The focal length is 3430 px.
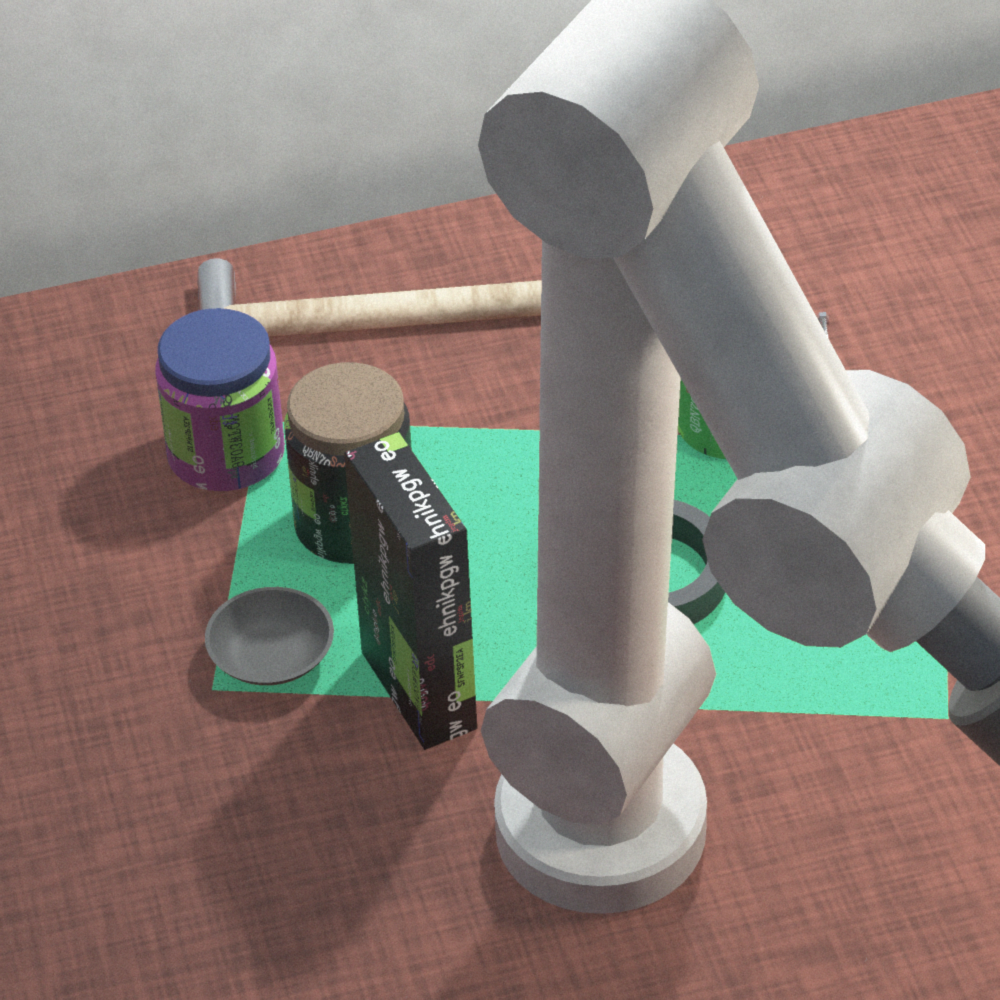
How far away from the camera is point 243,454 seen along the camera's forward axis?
7.574 ft

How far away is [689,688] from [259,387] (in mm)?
422

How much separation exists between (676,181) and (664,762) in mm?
549

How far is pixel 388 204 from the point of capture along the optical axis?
2812 millimetres

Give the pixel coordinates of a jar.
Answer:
(320, 442)

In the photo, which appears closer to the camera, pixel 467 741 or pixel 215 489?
pixel 467 741

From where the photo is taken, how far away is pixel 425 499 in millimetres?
2066

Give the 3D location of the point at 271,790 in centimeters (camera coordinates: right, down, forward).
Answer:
(-14.3, 18.2, 215.1)

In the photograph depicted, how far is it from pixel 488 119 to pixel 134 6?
0.988 m

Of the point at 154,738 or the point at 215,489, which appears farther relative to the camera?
the point at 215,489

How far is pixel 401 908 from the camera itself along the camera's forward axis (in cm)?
208.3

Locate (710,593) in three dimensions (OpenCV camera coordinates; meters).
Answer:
(0.137, 0.061, 2.231)

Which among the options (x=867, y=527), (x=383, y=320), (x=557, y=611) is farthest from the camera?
(x=383, y=320)

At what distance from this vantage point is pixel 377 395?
222.9 cm

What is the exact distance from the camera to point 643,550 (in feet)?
6.192

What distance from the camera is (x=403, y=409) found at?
222.9cm

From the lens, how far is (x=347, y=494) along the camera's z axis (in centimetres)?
223.0

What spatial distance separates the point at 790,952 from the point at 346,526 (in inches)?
16.71
